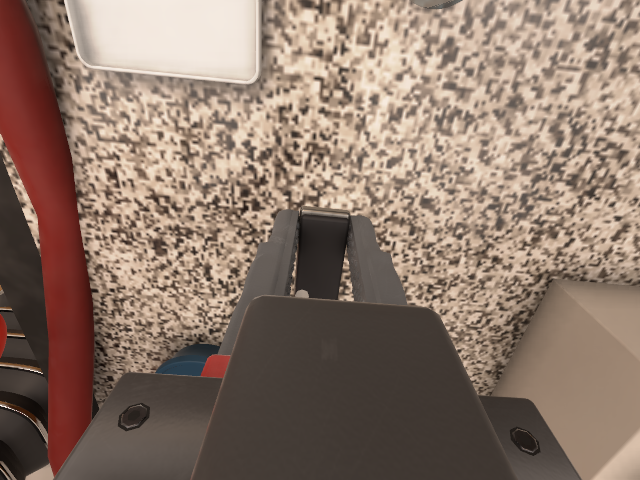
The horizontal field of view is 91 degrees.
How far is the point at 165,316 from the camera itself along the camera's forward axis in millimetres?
357

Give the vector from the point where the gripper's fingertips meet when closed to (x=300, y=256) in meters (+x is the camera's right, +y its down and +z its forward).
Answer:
(-0.012, 0.015, -0.007)

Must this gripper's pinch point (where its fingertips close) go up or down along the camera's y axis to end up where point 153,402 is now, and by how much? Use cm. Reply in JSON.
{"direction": "down", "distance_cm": 3.6}

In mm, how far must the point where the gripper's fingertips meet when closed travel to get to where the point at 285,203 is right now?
128

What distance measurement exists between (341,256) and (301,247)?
2.1 cm

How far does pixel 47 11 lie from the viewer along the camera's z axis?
0.224 metres

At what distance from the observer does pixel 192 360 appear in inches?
13.40

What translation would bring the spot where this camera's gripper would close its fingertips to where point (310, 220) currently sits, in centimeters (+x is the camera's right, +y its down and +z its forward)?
(-0.6, -0.2, -1.7)

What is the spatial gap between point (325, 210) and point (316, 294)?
0.047 metres

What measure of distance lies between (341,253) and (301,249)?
2.0 cm

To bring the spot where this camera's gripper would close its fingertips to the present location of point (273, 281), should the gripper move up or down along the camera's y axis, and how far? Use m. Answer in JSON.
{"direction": "down", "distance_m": 0.021}

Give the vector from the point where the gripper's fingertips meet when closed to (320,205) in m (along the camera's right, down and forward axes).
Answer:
(-0.001, -0.025, 0.121)

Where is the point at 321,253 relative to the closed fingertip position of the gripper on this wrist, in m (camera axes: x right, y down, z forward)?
(-0.001, 0.014, -0.009)

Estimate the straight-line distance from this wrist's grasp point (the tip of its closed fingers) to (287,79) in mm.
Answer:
139

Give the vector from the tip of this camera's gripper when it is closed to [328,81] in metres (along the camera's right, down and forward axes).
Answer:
(0.005, -0.114, 0.072)

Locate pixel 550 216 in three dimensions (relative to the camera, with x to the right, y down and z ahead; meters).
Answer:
(0.211, -0.022, 0.289)

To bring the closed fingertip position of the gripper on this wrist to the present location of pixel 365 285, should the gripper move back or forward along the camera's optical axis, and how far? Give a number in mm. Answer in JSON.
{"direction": "back", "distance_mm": 58}

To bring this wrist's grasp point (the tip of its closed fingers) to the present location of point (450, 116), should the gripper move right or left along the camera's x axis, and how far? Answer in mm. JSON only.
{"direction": "right", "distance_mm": 102}

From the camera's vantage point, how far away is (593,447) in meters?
0.260

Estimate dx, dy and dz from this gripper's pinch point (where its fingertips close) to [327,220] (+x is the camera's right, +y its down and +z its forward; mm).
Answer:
(2, -2, -17)
